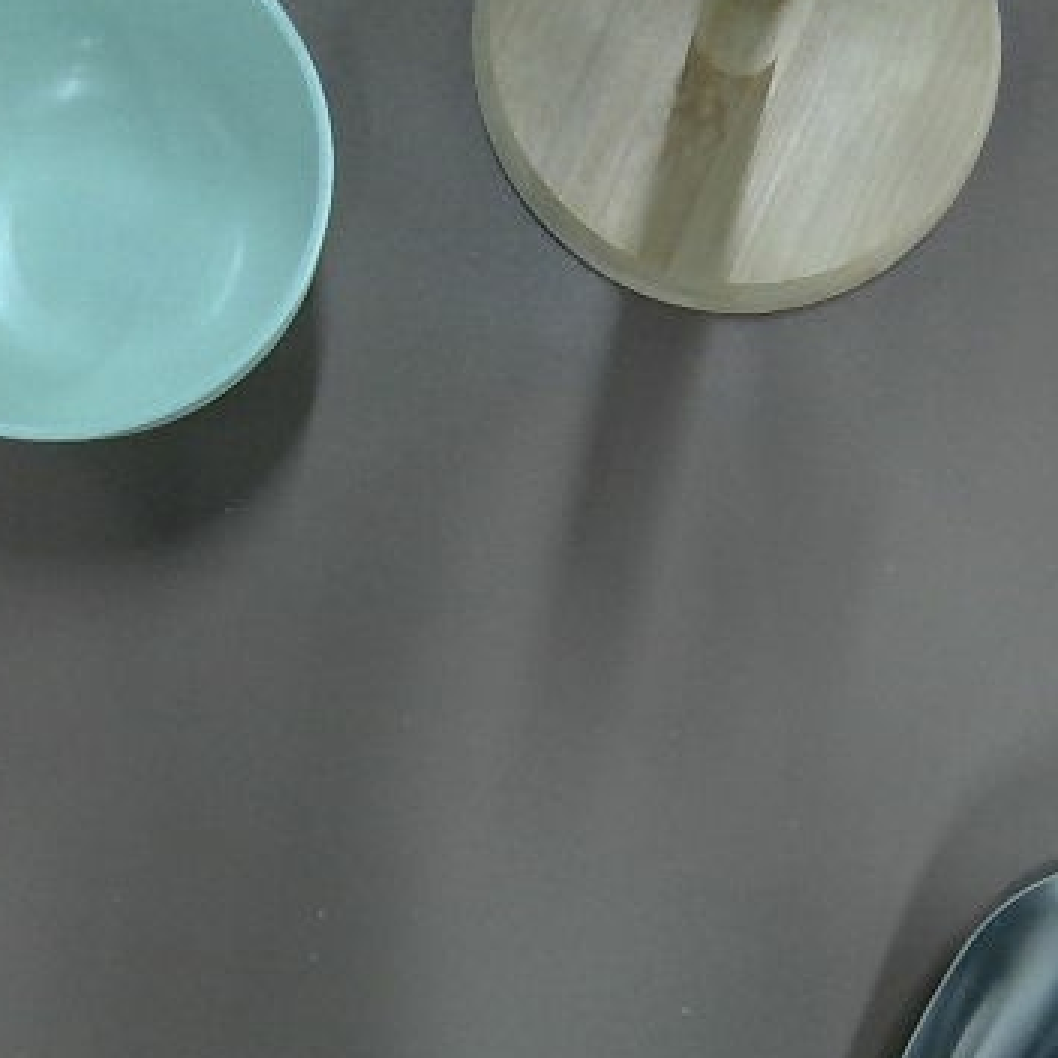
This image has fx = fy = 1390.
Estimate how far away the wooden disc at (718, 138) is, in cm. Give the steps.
Real size ≈ 13.7 cm
Edge pixels: (494, 138), (981, 138)
Apparent size = 981 − 494 = 487 px
Depth = focal length × real size ÷ apparent size = 1390 × 13.7 ÷ 487 = 39.1 cm
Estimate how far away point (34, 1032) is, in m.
0.381
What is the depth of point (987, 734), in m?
0.397
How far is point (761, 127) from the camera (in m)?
0.387
